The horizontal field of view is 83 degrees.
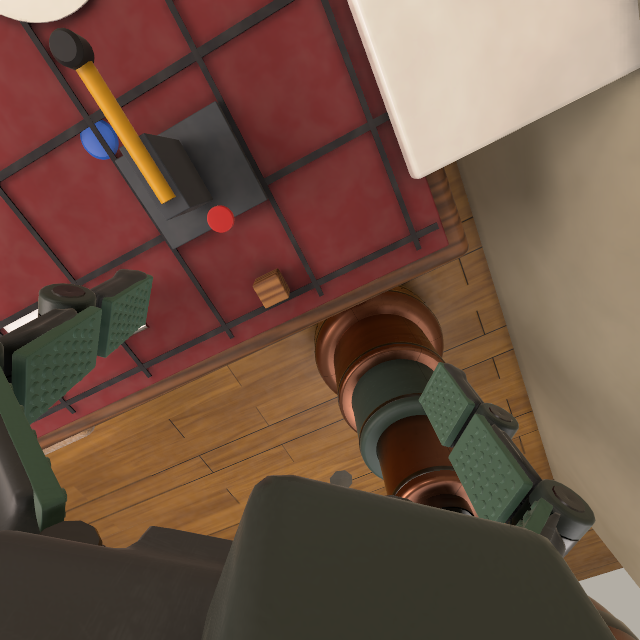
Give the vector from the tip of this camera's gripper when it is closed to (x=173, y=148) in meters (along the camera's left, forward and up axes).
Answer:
(0.202, 0.349, 0.260)

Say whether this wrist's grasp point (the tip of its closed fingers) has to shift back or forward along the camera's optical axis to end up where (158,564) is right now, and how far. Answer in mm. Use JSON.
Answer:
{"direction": "back", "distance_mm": 129}

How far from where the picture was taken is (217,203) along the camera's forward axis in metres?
0.603

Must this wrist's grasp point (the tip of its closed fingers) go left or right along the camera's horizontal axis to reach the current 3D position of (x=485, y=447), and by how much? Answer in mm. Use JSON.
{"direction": "right", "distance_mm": 70}

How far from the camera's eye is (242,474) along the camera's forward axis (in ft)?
6.195

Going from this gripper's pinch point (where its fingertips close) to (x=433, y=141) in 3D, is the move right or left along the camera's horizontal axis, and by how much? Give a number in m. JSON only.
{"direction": "right", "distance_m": 0.184}

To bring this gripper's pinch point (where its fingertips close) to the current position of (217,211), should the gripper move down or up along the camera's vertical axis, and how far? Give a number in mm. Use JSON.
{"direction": "up", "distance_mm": 143}

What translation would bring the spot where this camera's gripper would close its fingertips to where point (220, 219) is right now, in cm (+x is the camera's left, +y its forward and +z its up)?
(11.2, 27.0, 13.5)

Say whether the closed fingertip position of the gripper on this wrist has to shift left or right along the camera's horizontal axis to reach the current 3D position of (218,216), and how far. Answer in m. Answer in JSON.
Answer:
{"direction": "left", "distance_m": 0.114}

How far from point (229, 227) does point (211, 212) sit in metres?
0.027

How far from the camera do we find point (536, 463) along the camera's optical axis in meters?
1.920

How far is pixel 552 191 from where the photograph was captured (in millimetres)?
851

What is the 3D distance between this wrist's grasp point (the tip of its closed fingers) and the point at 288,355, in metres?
1.459

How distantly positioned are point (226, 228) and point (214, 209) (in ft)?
0.085

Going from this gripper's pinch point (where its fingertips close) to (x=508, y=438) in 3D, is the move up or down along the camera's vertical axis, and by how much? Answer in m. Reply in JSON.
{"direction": "down", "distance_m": 0.033}

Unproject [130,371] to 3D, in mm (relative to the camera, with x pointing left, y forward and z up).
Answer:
(393, 744, -107)

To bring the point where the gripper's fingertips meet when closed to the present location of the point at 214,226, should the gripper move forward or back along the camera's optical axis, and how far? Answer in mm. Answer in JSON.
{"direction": "forward", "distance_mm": 273}

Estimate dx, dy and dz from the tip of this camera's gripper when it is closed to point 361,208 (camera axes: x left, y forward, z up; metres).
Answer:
(-0.084, 0.463, 0.208)

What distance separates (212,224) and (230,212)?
27 millimetres

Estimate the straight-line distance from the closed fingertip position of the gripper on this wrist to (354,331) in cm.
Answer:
112.9
